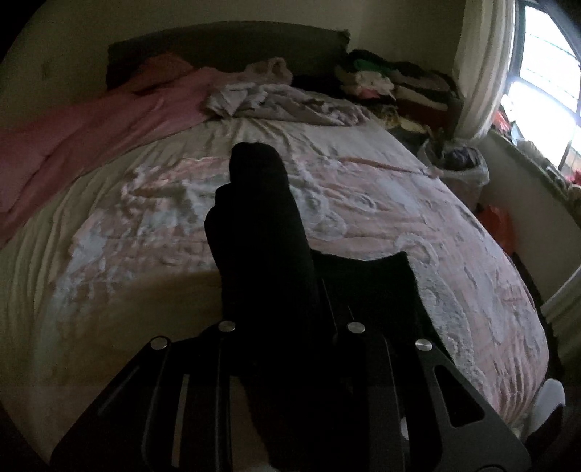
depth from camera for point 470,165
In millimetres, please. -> 1078mm
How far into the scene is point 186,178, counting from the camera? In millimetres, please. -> 422mm
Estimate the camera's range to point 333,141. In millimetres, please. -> 701mm
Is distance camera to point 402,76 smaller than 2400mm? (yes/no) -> Yes
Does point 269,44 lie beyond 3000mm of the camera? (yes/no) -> No
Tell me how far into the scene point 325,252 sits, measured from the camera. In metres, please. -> 0.333m
